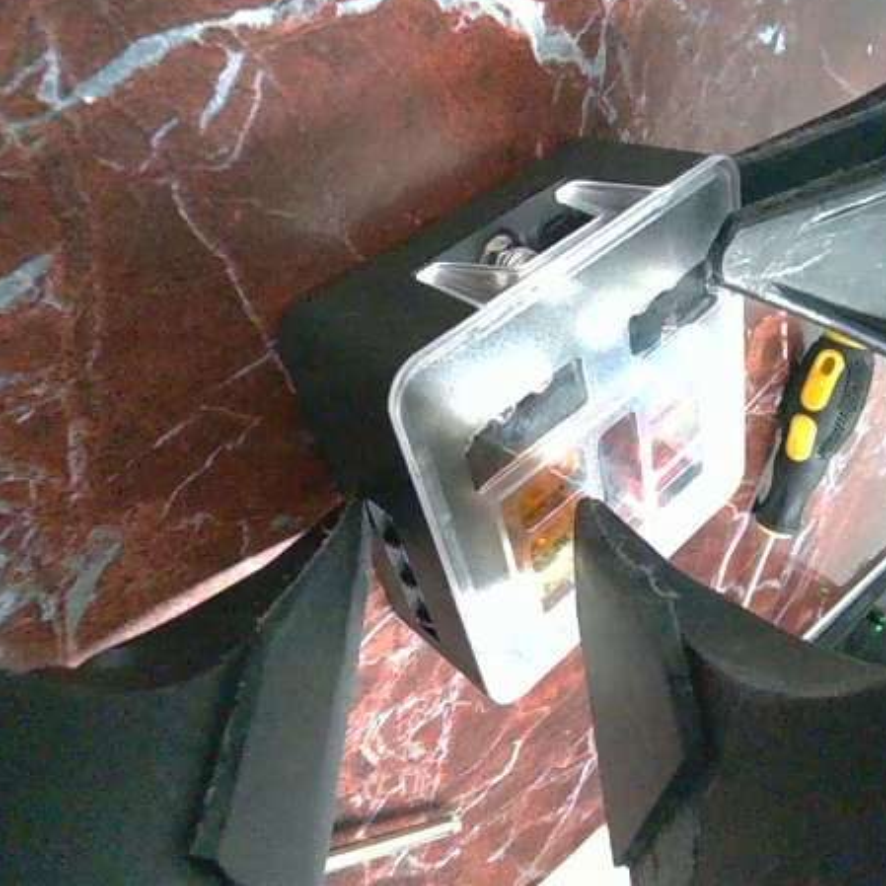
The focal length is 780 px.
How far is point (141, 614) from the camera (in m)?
0.132
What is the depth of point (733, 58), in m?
0.192
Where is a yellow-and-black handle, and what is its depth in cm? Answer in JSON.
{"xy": [829, 383], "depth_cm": 27.1}
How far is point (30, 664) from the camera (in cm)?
12.1
